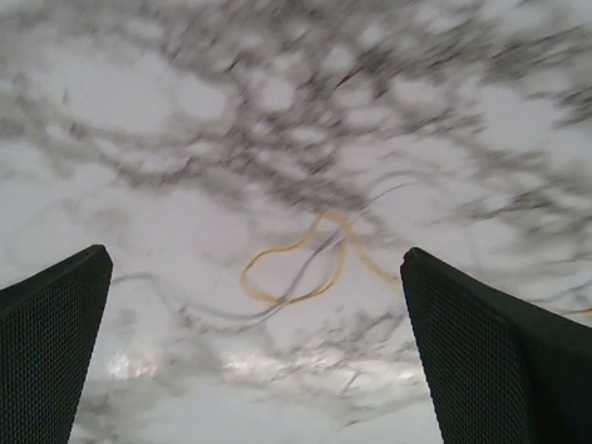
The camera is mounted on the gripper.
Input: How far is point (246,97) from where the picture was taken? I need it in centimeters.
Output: 29 centimetres.
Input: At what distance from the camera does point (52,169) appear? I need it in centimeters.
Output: 27 centimetres.
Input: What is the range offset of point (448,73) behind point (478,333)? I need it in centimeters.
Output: 21 centimetres.
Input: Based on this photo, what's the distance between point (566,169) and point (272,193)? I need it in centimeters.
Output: 20 centimetres.
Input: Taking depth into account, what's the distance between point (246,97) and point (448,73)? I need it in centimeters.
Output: 13 centimetres.
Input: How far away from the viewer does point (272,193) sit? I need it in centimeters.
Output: 30 centimetres.
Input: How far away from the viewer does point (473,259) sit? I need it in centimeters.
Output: 34 centimetres.
